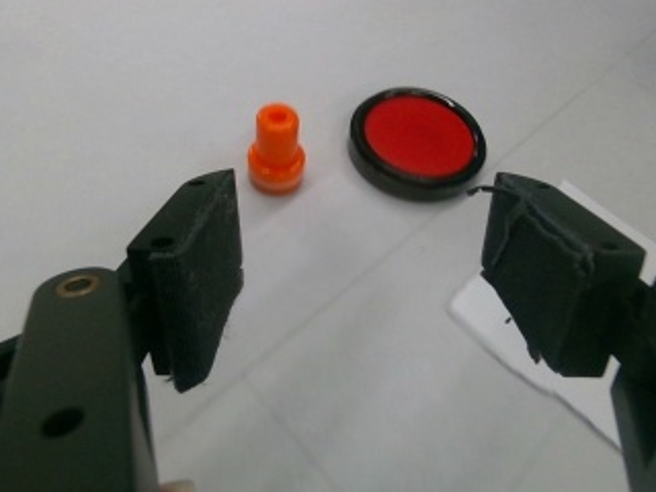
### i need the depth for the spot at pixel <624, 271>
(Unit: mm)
~77 millimeters

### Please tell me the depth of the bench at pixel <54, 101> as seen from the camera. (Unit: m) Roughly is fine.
~0.22 meters

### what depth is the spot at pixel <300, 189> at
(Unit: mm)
~209 millimeters

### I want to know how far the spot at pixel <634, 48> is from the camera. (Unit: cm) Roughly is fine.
~31 centimeters

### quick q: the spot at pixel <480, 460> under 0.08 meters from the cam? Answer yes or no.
no

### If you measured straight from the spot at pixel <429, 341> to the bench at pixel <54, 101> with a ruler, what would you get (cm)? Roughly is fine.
~21 centimeters

